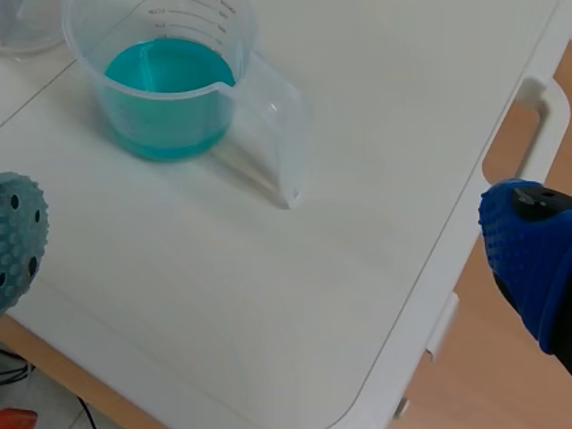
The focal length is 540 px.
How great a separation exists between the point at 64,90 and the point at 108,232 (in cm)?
9.9

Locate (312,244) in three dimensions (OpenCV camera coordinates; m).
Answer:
(0.016, 0.018, 0.319)

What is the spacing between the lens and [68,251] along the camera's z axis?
300 millimetres

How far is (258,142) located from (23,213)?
24.0 cm

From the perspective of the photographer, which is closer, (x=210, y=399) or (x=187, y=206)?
(x=210, y=399)

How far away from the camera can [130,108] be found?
271mm

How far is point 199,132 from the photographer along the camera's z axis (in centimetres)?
30.7

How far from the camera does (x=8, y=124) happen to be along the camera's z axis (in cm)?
32.1

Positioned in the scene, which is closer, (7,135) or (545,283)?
(545,283)

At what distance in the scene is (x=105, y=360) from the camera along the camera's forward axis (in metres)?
0.283

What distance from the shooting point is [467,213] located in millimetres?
342

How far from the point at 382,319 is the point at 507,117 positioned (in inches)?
7.71

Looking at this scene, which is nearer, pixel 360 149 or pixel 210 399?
pixel 210 399

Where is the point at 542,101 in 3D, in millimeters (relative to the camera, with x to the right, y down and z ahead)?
(198, -87, 396)

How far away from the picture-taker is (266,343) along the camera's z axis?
0.295 m

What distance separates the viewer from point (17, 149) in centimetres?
31.7

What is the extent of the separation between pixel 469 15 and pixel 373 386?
29.2 centimetres

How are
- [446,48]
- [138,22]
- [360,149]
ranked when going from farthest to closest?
1. [446,48]
2. [360,149]
3. [138,22]

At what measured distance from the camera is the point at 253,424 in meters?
0.280

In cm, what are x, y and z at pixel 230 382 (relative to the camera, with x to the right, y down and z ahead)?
(-2.9, 8.7, 28.6)

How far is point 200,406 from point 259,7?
0.270 metres

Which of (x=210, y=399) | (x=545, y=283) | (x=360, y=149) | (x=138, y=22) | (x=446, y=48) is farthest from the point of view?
(x=446, y=48)

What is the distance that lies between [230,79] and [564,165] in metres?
0.578
